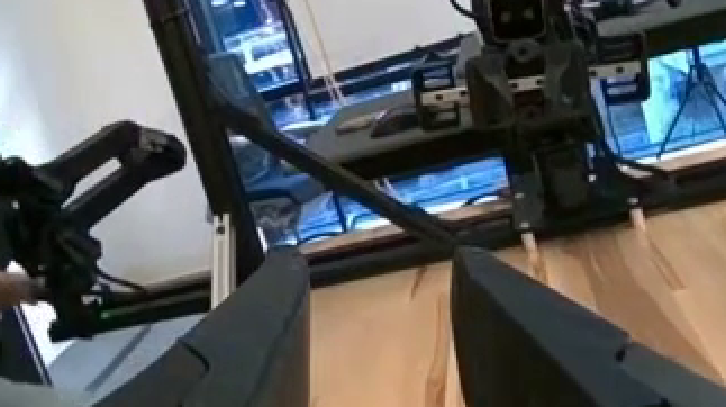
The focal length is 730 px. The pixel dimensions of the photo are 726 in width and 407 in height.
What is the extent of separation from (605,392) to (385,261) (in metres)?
0.741

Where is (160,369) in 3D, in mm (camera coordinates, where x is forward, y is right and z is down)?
(68, -19, 15)

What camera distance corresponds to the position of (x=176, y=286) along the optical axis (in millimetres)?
905

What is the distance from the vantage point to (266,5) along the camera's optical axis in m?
3.666

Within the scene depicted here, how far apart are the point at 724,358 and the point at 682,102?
3.318 meters

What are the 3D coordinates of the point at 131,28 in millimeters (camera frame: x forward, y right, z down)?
(3286, -1079, -815)

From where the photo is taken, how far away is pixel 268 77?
3.777 metres

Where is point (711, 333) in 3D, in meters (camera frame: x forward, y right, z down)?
(0.515, 0.236, 0.088)

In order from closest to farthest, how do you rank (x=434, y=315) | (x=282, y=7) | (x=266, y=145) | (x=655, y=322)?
(x=655, y=322) < (x=434, y=315) < (x=266, y=145) < (x=282, y=7)

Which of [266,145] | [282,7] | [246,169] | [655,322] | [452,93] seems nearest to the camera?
[655,322]

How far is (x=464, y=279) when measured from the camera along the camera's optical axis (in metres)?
0.099

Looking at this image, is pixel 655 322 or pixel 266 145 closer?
pixel 655 322

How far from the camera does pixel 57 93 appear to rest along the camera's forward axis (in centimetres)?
324.1

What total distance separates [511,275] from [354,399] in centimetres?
48.7

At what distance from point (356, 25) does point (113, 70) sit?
3.804 feet

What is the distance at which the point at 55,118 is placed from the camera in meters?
3.259

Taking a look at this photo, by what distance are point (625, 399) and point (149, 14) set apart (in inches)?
30.14

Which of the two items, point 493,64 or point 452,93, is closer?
point 493,64

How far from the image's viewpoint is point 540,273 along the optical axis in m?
0.690

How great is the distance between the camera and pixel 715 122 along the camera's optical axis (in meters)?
3.470

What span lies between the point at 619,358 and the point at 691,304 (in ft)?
1.750

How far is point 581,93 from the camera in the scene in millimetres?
573
